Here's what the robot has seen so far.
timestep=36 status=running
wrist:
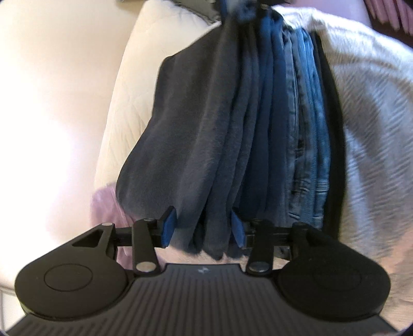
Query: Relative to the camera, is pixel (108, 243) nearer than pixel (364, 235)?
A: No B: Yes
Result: B
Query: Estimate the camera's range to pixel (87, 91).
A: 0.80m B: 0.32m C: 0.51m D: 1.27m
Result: C
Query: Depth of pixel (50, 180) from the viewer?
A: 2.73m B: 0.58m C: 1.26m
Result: B
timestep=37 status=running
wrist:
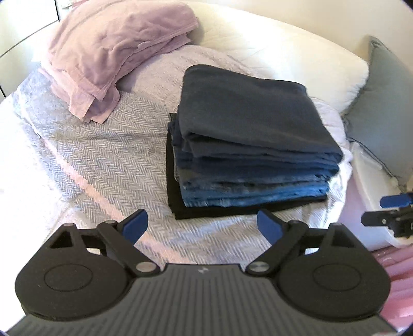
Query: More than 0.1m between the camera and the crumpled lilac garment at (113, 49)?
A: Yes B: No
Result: A
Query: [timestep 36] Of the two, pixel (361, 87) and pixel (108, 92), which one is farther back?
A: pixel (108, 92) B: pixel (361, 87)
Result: A
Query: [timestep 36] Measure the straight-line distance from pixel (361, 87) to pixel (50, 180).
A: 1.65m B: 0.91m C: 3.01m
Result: B
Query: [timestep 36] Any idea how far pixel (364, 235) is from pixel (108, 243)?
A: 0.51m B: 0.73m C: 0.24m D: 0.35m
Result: C
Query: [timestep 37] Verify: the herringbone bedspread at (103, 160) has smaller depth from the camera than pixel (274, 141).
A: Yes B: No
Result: B
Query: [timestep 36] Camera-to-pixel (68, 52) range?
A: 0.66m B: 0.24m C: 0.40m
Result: C
